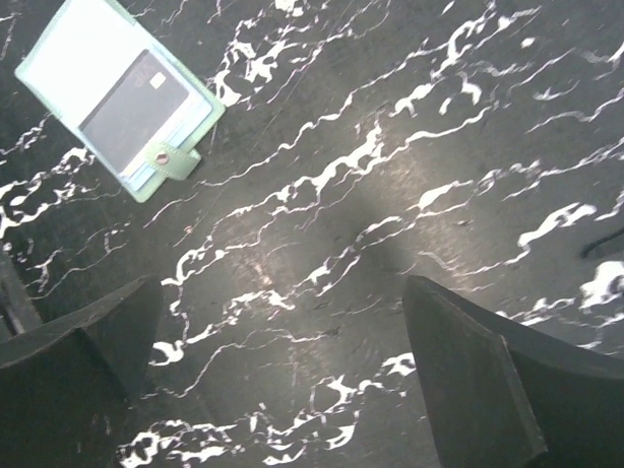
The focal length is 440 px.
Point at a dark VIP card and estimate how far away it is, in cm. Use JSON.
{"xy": [147, 94], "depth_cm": 34.1}
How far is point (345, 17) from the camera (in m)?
0.322
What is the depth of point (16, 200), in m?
0.382
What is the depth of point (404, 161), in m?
0.319
